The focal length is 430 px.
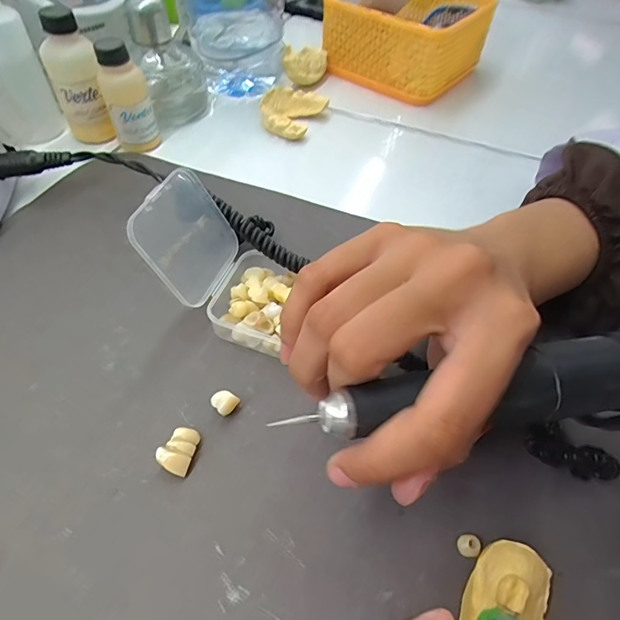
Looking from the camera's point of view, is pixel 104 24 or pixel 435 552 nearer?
pixel 435 552

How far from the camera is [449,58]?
387 millimetres

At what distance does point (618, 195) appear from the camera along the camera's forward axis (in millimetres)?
207

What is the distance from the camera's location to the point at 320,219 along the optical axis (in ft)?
1.022

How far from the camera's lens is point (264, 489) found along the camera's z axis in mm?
182

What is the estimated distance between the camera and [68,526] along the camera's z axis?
0.555 ft

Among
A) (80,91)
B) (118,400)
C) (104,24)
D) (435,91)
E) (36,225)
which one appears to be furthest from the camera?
(435,91)

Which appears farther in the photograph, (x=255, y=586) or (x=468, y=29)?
(x=468, y=29)

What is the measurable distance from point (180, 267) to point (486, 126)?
113.8cm

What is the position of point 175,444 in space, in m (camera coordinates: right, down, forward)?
(-0.058, 0.058, 0.184)

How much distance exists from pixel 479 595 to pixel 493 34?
2.905 feet

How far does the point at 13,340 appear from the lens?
219mm

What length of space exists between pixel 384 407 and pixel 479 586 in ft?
0.267

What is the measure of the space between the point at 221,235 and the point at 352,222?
0.349 feet

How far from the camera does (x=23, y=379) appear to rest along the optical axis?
205 millimetres

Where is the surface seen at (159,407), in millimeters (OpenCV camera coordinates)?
(-72, 47, 204)

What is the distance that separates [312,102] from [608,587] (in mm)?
375

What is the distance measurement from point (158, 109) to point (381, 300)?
31.6 cm

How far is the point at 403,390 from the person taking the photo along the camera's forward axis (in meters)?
0.137

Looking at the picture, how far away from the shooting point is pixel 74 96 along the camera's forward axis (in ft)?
1.019

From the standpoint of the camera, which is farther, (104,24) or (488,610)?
(104,24)

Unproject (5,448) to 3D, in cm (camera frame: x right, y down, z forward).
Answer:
(-13.1, 6.0, 18.4)

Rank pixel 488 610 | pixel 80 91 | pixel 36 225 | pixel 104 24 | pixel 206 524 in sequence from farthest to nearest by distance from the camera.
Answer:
pixel 104 24 > pixel 80 91 > pixel 36 225 > pixel 206 524 > pixel 488 610
